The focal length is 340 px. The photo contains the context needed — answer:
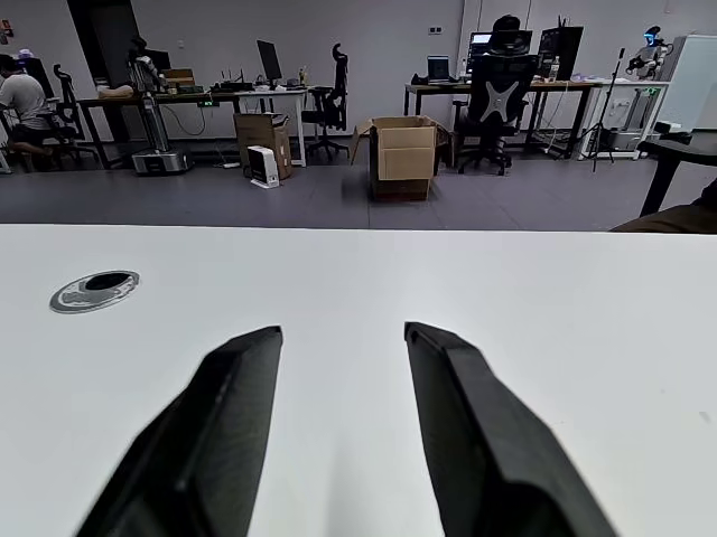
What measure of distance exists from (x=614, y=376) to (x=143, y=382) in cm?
28.7

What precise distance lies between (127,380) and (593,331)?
311mm

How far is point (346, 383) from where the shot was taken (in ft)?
0.657

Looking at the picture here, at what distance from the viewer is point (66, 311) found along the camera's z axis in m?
0.271

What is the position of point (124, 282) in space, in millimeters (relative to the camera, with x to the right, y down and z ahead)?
(-206, -9, 305)

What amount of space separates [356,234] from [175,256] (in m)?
0.186

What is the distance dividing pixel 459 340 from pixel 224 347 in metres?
0.054

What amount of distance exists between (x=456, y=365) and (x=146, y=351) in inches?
9.04

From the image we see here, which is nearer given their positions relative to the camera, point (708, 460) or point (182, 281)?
point (708, 460)

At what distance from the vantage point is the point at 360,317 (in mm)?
255

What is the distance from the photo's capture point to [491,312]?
10.17 inches

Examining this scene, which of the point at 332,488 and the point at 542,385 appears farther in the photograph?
the point at 542,385

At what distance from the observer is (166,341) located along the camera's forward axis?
0.238 m

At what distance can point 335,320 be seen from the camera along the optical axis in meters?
0.253

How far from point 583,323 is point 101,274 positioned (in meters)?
0.410

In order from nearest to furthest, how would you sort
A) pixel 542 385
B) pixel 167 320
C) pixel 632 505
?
pixel 632 505 → pixel 542 385 → pixel 167 320

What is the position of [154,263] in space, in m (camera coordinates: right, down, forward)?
(-0.195, -0.028, 0.330)

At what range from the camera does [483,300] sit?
27.1 cm

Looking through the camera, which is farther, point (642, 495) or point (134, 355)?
point (134, 355)

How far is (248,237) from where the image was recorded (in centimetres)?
37.1

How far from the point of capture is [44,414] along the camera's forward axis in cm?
18.9

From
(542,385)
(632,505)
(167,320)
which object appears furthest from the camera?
(167,320)

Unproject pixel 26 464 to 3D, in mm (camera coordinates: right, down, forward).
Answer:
(-161, 84, 162)
